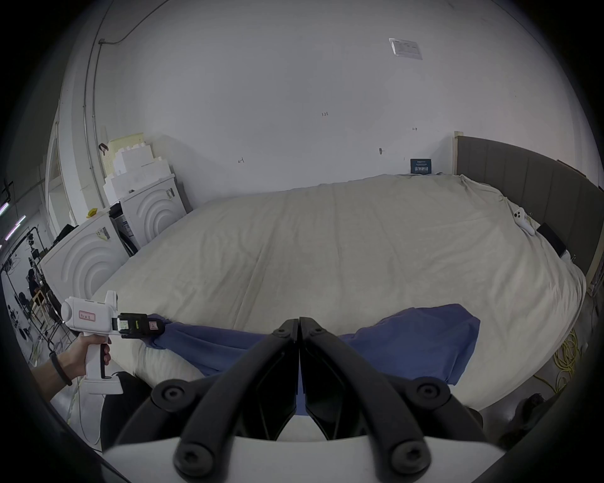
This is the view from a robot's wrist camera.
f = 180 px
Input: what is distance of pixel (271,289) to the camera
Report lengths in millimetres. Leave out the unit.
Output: 389
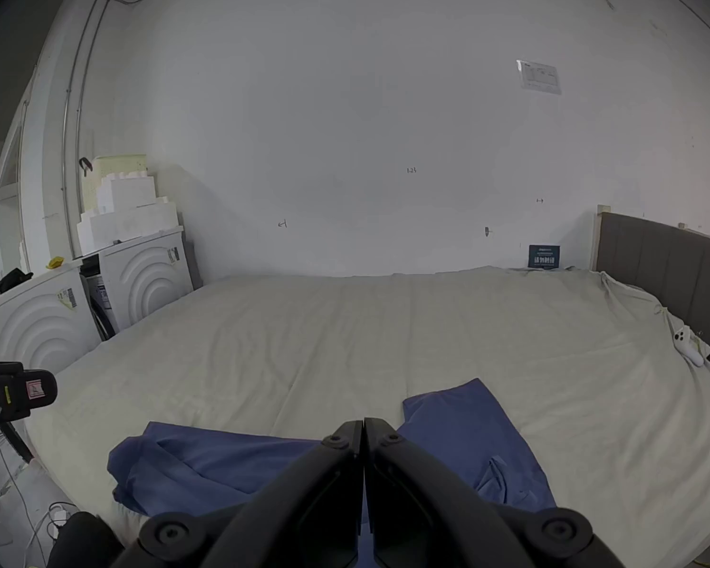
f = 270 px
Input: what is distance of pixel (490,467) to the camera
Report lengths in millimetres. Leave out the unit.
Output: 263
